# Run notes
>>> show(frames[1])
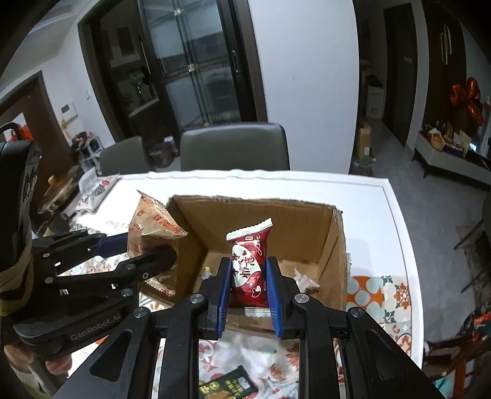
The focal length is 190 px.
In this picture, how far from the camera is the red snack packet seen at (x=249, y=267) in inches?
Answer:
4.3
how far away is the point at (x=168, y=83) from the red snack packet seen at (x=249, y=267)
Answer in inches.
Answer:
62.7
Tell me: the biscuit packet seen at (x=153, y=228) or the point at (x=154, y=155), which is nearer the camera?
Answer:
biscuit packet seen at (x=153, y=228)
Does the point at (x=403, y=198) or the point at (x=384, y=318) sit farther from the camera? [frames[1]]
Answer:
point at (x=403, y=198)
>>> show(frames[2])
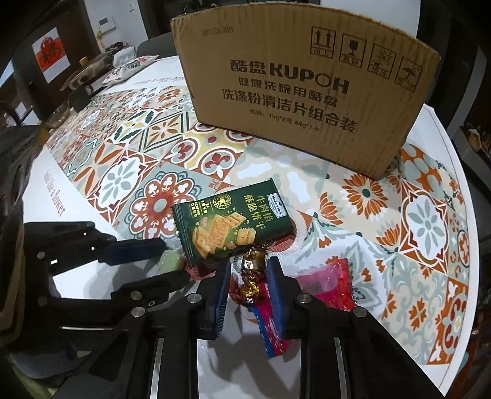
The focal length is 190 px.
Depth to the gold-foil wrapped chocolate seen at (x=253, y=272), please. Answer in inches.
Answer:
4.8
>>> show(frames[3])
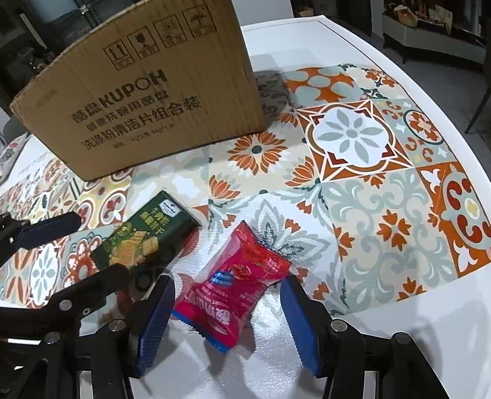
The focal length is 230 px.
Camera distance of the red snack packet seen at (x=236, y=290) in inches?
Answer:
4.9
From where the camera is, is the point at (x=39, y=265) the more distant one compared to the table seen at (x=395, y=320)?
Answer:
Yes
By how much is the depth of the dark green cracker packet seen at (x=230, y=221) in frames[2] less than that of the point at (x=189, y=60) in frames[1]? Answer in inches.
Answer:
33.5
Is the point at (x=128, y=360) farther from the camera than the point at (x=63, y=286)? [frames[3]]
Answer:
No
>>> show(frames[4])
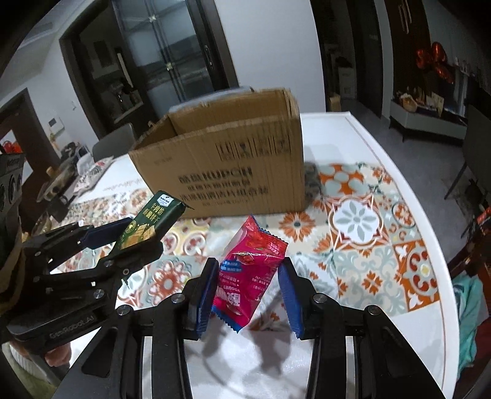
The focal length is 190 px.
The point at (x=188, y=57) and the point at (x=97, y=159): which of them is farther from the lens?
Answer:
point at (x=188, y=57)
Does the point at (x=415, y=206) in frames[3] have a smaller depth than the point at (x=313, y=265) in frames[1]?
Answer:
Yes
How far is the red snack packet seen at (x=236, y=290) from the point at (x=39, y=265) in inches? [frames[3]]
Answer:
10.9
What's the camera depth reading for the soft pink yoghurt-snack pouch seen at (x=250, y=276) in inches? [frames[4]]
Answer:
4.4
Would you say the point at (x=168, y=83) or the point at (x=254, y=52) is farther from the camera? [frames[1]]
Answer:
point at (x=168, y=83)
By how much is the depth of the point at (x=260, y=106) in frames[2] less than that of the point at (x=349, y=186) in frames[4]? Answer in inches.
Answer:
5.0
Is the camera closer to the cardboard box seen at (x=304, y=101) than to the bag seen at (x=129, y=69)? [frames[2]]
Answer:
Yes
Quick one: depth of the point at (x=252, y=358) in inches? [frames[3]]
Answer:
4.8
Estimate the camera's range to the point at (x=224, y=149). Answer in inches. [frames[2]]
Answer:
8.1
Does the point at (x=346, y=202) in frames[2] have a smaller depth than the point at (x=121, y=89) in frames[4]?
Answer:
Yes
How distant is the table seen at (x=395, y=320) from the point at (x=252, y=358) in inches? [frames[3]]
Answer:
3.8
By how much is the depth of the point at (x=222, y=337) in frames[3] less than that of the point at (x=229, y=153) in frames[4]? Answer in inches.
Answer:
3.7
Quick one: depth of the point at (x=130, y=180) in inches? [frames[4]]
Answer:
20.2
